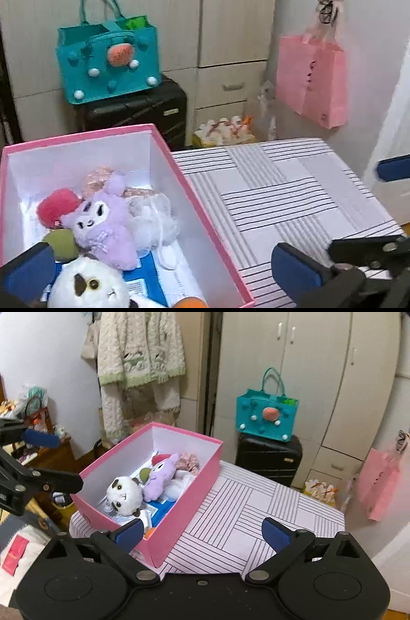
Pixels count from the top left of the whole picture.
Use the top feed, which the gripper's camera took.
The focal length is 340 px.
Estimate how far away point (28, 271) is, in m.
0.112
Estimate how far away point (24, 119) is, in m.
1.131
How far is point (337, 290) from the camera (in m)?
0.077
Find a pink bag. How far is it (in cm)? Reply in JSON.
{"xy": [313, 83], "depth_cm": 104.2}
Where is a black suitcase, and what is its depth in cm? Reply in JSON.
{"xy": [133, 109], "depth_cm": 102.0}
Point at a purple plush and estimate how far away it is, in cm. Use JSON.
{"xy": [103, 227], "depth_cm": 35.9}
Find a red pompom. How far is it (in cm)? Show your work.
Pixel: (55, 206)
Edge pixels: (41, 224), (71, 190)
Apparent size = √((71 - 41)² + (224 - 190)²) = 45 px
Physical size ≈ 6.1 cm
Distance from the camera = focal length × physical size / apparent size = 340 × 6.1 / 45 = 46.1 cm
